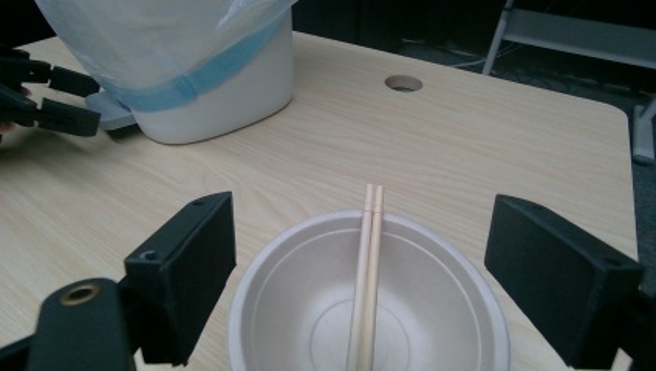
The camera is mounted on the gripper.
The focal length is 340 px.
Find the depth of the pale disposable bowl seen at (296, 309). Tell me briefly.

Its depth is about 20.1 cm.

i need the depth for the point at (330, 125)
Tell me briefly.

Estimated at 36.3 cm.

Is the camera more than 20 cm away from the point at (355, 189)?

Yep

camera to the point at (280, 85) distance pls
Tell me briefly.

35.7 cm or so.

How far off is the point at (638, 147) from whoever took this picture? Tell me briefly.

Approximately 142.5 cm.

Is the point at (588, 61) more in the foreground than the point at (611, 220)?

Nope

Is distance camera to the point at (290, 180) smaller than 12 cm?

Nope

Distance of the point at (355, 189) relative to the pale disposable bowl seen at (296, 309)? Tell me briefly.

Close to 12.2 cm.

